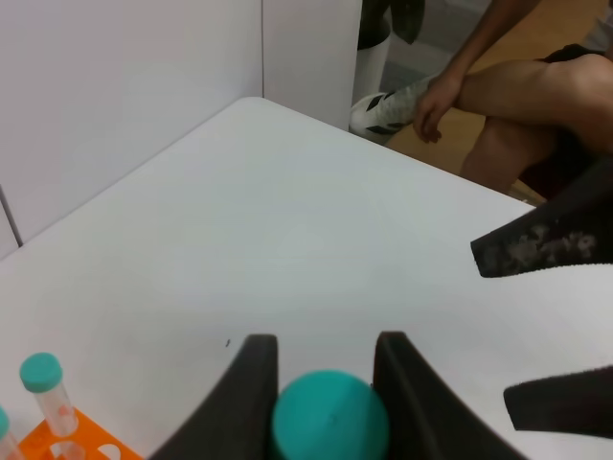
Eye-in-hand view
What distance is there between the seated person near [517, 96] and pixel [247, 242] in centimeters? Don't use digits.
sixty-three centimetres

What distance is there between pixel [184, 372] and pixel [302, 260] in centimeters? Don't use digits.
fifteen centimetres

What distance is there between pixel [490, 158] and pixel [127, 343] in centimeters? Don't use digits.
eighty-five centimetres

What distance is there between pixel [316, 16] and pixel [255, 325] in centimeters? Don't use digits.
fifty-one centimetres

